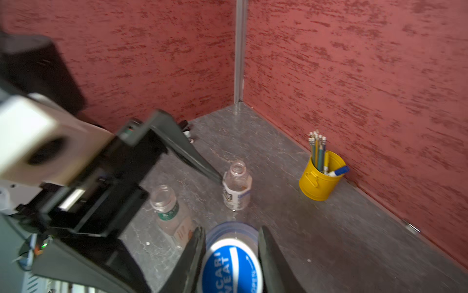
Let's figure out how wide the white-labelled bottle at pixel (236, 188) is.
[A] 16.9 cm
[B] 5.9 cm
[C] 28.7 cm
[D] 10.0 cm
B
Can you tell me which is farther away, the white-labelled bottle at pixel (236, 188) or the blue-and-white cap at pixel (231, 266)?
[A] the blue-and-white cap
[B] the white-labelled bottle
B
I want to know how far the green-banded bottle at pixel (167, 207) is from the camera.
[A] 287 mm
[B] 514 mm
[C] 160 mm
A
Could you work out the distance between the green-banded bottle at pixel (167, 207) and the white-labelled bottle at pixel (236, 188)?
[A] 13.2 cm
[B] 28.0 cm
A
